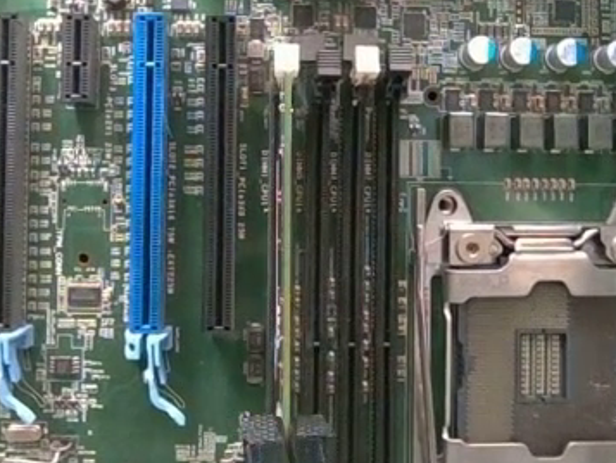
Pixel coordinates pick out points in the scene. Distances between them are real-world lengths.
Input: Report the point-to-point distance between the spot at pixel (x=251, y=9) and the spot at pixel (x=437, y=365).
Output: 0.119 m
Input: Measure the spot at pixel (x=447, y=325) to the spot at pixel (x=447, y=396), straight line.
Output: 0.021 m
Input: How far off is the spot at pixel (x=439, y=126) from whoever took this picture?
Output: 0.206 m
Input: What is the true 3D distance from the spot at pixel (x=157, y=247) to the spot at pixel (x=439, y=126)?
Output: 0.091 m
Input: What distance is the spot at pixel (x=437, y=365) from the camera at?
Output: 0.206 m
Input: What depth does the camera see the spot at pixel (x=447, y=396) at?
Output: 0.207 m
